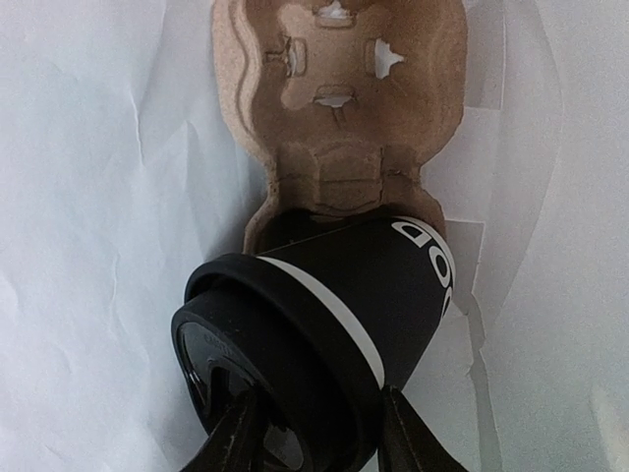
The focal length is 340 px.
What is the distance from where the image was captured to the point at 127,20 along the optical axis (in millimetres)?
120

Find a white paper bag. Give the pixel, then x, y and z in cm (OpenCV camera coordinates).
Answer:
(98, 197), at (-11.0, -1.9, 14.4)

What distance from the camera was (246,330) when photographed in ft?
0.263

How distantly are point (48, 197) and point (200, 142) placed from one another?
8.5 centimetres

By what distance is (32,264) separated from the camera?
5.28 inches

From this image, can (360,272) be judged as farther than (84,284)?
No

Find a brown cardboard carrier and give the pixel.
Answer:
(334, 88)

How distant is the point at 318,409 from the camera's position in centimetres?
7.6

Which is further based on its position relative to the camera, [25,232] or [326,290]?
[25,232]

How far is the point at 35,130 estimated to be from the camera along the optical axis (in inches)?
4.58

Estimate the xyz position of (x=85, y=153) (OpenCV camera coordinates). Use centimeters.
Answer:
(-11.3, -3.9, 13.4)

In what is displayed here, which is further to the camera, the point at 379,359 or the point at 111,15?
the point at 111,15

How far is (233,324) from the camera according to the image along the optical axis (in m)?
0.081

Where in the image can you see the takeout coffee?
[364, 295]

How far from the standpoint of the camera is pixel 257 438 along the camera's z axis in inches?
2.62

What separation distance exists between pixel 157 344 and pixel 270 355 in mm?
146

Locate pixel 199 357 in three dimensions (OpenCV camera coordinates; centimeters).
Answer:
(-3.8, 4.0, 9.9)

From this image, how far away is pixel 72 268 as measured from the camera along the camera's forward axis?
0.147 metres

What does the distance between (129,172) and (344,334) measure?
13.3 centimetres

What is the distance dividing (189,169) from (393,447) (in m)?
0.154
